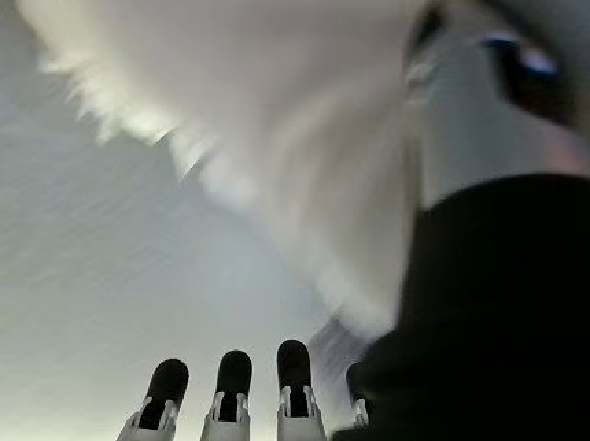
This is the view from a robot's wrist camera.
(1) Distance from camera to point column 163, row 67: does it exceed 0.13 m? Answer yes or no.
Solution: Yes
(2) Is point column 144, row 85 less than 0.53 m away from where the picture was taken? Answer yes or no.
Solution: Yes
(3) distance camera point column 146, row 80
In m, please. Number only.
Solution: 0.258
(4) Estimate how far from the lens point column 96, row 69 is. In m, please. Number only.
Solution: 0.247
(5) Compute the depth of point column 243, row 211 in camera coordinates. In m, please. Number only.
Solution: 0.342
